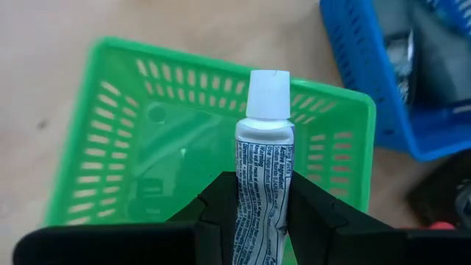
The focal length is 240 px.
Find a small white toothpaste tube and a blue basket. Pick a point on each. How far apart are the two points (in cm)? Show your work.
Small white toothpaste tube: at (266, 129), depth ≈ 8.1 cm
Blue basket: at (427, 132), depth ≈ 16.5 cm
Gap across the image ≈ 12.4 cm
Depth gap = 16.5 - 8.1 = 8.4 cm
Distance = √(gap across the image² + depth gap²) = √(12.4² + 8.4²) = 15.0 cm
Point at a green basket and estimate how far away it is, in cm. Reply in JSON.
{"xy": [160, 109], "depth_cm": 16.7}
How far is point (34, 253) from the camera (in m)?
0.04
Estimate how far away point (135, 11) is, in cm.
17.8
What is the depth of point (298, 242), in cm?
8.3
